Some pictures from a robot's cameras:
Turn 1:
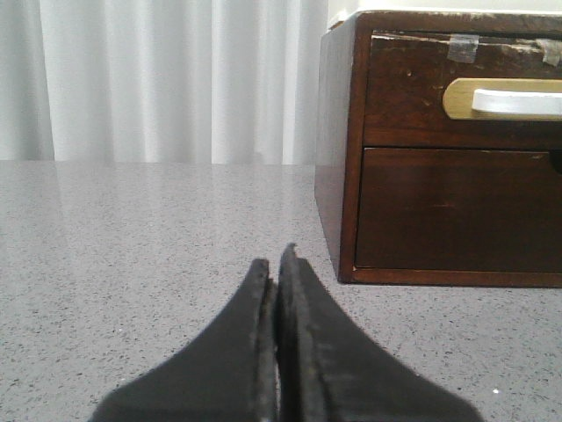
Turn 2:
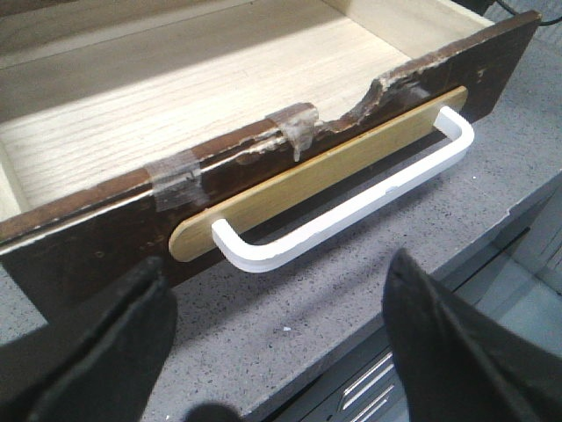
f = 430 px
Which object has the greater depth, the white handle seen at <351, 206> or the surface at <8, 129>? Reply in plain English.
That would be the surface at <8, 129>.
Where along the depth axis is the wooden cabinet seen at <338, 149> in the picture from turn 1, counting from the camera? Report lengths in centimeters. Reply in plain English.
The depth is 36.6cm.
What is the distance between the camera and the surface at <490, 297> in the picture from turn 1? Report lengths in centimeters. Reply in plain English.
34.1cm.
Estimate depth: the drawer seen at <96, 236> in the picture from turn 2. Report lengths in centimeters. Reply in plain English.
The depth is 16.1cm.
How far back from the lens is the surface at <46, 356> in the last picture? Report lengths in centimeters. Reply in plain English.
6.8cm from the camera.
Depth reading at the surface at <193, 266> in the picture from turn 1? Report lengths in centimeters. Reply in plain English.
Approximately 38.1cm.
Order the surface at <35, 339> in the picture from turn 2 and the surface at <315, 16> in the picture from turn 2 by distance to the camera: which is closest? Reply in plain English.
It looks like the surface at <35, 339> in the picture from turn 2 is nearer.
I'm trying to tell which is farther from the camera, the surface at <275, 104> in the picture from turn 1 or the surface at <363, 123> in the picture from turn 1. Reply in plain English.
Probably the surface at <275, 104> in the picture from turn 1.
